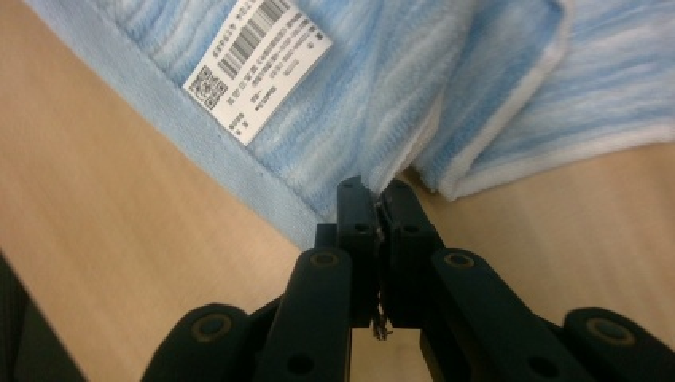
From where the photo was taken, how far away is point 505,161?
0.422 ft

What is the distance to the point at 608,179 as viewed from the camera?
0.420 feet

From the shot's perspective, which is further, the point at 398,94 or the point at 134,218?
the point at 134,218

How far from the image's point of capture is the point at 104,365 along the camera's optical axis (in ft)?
0.485

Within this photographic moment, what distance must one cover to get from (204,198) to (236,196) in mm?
13

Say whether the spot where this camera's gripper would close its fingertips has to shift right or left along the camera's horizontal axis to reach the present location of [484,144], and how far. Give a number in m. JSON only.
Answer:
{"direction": "right", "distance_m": 0.045}

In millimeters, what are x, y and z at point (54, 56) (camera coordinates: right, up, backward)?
(-110, 53, -134)

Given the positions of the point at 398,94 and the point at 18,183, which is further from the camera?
the point at 18,183

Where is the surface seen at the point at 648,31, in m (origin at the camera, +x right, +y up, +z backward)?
(0.110, 0.056, -0.121)

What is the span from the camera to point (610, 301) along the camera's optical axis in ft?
0.438

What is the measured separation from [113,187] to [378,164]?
10.8cm

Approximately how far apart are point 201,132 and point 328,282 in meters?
0.093

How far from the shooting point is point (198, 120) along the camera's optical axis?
13.2 cm

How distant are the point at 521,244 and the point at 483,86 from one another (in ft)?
0.202

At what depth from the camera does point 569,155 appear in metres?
0.128

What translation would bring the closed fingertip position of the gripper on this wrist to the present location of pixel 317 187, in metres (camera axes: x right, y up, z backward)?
(-0.015, 0.010, -0.006)

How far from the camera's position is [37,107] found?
0.137 metres

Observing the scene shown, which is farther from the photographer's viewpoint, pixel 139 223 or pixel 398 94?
pixel 139 223

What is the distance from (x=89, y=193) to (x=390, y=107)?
125 millimetres

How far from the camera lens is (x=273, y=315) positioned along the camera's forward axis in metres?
0.067

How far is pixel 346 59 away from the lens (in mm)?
126

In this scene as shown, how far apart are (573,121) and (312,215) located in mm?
102

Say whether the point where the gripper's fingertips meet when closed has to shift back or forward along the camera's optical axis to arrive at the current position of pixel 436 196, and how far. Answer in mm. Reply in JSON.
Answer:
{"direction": "forward", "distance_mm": 20}

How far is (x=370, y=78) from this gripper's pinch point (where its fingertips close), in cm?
5.1

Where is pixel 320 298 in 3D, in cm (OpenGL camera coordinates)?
(-0.3, -1.9, -6.2)
